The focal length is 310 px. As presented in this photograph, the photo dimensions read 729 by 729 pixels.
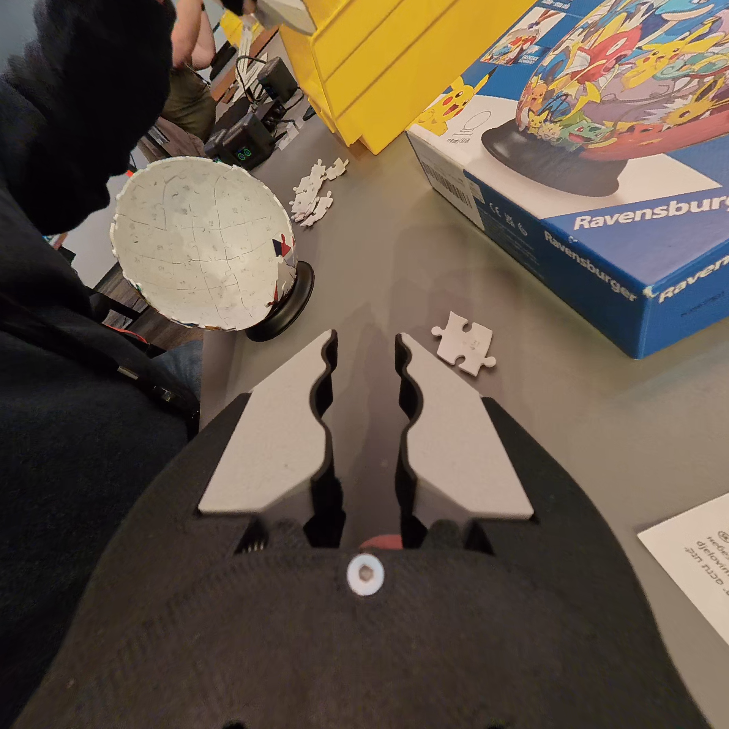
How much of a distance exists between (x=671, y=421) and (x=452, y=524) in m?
0.105

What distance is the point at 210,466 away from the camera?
0.072 meters

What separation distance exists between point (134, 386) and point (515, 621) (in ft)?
1.056

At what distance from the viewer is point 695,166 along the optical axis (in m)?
0.094

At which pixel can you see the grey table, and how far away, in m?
(394, 252), 0.233 m

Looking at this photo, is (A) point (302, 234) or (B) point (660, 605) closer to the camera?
(B) point (660, 605)

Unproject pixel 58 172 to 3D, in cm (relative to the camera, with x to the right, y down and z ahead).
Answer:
(-37.2, -23.4, 37.2)

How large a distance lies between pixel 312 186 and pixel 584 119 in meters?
0.298

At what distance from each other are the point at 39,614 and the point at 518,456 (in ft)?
0.850

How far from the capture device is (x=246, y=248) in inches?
10.70

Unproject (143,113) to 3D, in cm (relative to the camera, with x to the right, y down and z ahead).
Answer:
(-26.9, -30.5, 37.3)

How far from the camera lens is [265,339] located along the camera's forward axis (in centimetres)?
27.6

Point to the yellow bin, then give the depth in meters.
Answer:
(378, 79), 0.260 meters

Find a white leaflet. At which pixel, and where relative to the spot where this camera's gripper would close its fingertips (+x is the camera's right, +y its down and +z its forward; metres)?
(694, 568), offset (0.099, 0.076, -0.061)

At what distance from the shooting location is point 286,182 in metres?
0.426

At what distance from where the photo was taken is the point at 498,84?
167mm

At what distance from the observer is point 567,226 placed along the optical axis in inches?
4.35

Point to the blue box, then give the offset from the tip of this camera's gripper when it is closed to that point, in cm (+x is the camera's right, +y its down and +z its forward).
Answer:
[591,197], offset (8.1, -4.5, -4.3)

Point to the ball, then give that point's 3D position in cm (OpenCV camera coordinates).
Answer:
(203, 244), at (-14.2, -10.5, 26.9)

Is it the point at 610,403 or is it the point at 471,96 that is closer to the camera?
the point at 610,403

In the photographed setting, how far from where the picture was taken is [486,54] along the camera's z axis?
185 millimetres

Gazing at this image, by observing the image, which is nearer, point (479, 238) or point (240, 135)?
point (479, 238)
